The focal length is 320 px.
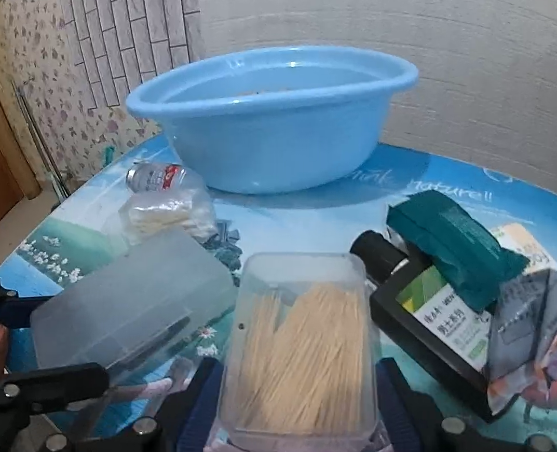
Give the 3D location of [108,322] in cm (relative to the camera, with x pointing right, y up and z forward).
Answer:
(-8.2, -4.2, 13.1)

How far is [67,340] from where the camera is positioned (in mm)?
123

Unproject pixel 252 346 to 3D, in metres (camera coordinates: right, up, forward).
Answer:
(-0.011, -0.049, 0.124)

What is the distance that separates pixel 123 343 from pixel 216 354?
49 mm

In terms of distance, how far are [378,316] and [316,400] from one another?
0.196ft

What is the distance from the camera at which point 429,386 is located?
124mm

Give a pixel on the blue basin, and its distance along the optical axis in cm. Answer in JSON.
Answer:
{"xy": [271, 133], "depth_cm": 19.6}

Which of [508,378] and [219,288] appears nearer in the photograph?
[508,378]

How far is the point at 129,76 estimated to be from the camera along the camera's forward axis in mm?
920

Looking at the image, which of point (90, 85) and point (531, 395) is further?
point (90, 85)

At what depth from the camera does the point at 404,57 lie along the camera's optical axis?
603mm

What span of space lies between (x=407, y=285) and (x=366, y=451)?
8.1cm

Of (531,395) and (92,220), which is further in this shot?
(92,220)

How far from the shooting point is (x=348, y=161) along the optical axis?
239mm

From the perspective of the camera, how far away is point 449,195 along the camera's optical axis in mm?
244

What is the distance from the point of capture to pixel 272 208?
0.804ft

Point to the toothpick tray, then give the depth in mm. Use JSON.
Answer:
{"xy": [302, 339], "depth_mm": 124}

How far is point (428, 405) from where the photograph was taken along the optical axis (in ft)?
0.244

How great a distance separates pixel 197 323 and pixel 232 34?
79.9 centimetres
